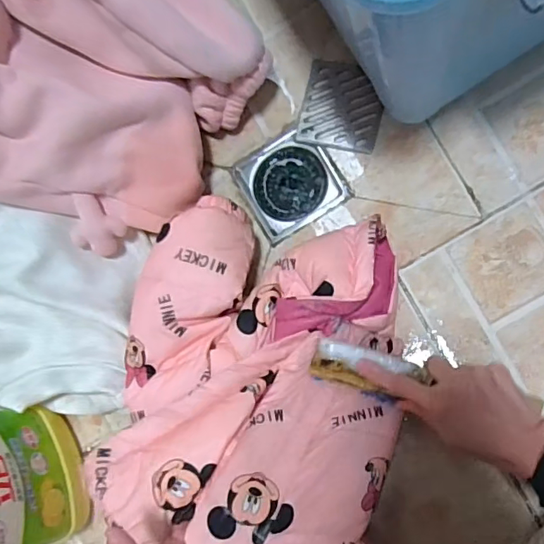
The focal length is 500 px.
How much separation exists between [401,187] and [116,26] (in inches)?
12.06

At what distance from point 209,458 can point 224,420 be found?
3.7 cm

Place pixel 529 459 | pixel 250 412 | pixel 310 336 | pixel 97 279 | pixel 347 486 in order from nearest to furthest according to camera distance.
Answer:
pixel 529 459
pixel 347 486
pixel 250 412
pixel 310 336
pixel 97 279

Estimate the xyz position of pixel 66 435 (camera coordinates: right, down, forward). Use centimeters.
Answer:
(-22.4, 18.4, 55.9)

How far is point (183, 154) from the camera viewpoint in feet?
1.840

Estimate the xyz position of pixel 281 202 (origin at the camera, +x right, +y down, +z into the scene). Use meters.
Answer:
(0.015, -0.071, 0.589)

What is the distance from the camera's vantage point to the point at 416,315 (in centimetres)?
50.6

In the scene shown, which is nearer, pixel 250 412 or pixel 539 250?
pixel 250 412

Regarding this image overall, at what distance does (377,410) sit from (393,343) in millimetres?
73

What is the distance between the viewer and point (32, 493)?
0.471 m

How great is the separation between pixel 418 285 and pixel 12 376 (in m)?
0.419

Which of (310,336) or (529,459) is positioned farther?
(310,336)

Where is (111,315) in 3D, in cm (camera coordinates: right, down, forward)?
(-16.0, 5.0, 53.9)

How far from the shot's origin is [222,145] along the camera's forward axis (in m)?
0.616

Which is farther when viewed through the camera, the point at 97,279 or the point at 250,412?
the point at 97,279

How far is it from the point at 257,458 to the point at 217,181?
32.7 centimetres

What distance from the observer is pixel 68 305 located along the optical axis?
1.763 ft

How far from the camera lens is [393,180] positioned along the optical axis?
1.805ft

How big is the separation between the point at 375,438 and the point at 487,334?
6.38 inches

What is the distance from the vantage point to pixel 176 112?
559mm

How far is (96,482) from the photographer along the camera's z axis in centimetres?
41.5

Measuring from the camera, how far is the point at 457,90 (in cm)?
51.3

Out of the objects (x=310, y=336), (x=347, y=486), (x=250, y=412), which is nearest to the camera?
(x=347, y=486)
